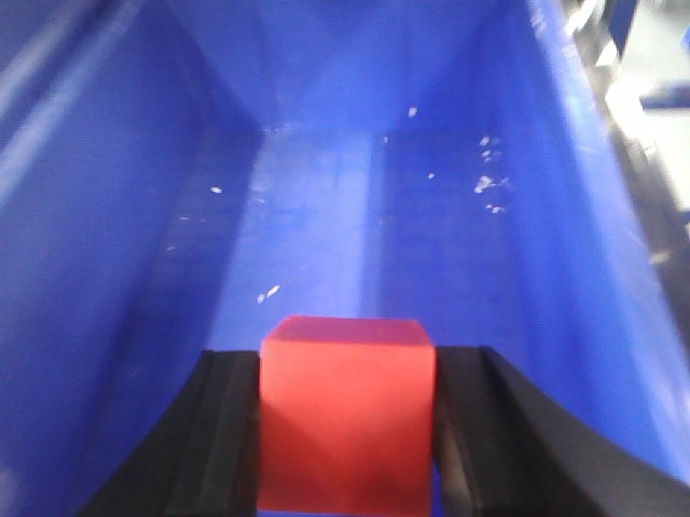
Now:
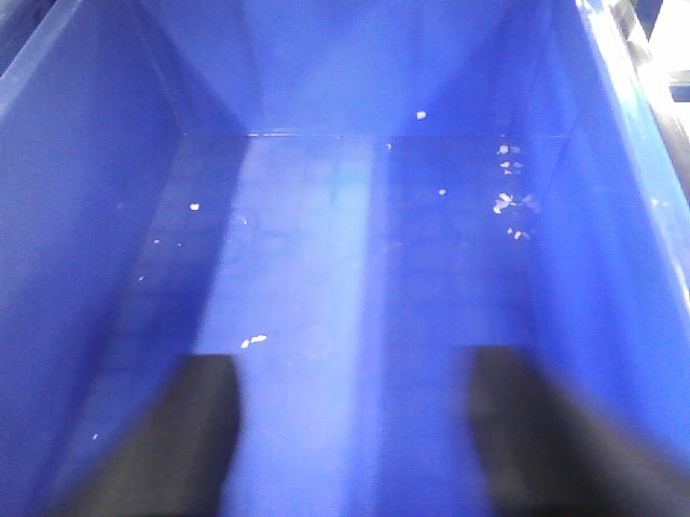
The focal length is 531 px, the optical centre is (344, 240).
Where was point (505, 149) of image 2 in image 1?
[486, 140]
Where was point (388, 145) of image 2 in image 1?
[385, 137]
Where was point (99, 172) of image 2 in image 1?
[141, 155]
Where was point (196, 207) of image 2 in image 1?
[218, 190]
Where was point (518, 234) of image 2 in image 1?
[496, 209]
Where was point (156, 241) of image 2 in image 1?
[182, 218]
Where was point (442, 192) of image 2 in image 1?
[431, 176]
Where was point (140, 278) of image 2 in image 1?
[168, 249]
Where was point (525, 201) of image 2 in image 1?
[503, 182]
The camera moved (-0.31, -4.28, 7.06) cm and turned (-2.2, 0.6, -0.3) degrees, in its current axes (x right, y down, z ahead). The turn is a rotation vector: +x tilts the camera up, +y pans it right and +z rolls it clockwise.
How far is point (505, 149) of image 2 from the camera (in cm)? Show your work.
Same point in image 1: (486, 140)
Lens distortion: small
Without the rotation = (486, 140) rotated by (2.2, -0.6, 0.3) degrees = (482, 120)
Parallax in y = 120 - 149 = -29 px
Pixels from centre = 120 - 240 = -120 px
Depth = (focal length × move down - pixels from centre × move ahead) / parallax = (531 × (-4.28) - (-120) × 7.06) / (-29) = (-2272.68 - (-847.2)) / (-29) = -1425.48 / (-29) = 49.2 cm
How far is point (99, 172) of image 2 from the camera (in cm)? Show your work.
Same point in image 1: (141, 155)
Lens distortion: small
Without the rotation = (141, 155) rotated by (2.2, -0.6, 0.3) degrees = (134, 132)
Parallax in y = 132 - 172 = -40 px
Pixels from centre = 132 - 240 = -108 px
Depth = (focal length × move down - pixels from centre × move ahead) / parallax = (531 × (-4.28) - (-108) × 7.06) / (-40) = (-2272.68 - (-762.48)) / (-40) = -1510.2 / (-40) = 37.8 cm
